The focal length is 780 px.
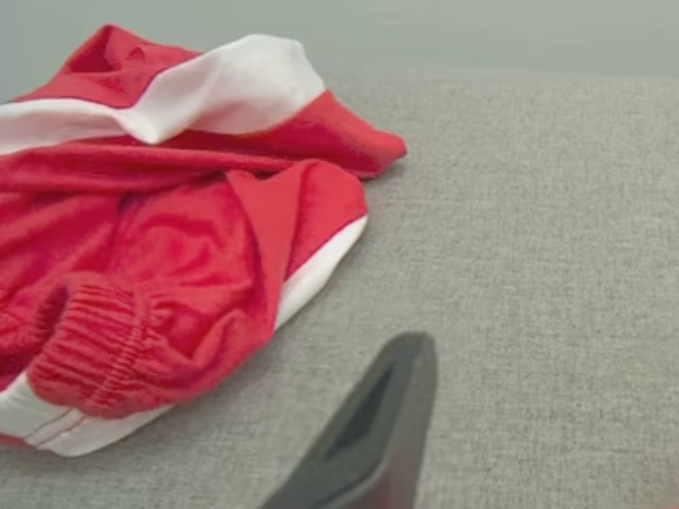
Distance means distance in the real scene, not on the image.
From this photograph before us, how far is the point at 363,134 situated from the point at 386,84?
115 millimetres

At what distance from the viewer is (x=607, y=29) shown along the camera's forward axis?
678mm

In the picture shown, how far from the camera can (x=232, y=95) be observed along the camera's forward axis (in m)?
0.285

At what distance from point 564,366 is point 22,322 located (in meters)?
0.159

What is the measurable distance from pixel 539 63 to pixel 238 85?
493mm

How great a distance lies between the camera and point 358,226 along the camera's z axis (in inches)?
10.84

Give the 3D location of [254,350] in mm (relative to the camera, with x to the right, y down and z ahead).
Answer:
(-23, 27, 230)

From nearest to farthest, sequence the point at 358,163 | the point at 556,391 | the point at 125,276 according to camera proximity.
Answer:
the point at 556,391 < the point at 125,276 < the point at 358,163

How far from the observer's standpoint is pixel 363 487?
79 millimetres

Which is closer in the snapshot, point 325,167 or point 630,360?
point 630,360

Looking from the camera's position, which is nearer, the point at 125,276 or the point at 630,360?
the point at 630,360

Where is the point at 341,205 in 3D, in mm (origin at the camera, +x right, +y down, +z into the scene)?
(1, -17, 279)

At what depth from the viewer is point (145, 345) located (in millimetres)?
203

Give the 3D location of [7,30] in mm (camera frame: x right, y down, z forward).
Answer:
(-293, -203, 824)

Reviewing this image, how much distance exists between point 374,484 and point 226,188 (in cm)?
22.2

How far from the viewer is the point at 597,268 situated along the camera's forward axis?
0.252 metres

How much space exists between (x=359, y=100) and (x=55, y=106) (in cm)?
14.3

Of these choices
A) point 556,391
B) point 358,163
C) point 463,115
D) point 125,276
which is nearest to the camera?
point 556,391

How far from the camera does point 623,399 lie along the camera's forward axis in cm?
20.3

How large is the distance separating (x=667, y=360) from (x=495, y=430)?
0.057 m

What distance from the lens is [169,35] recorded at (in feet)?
2.583

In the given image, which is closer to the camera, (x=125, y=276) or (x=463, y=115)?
(x=125, y=276)

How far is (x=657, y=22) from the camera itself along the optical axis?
662 millimetres
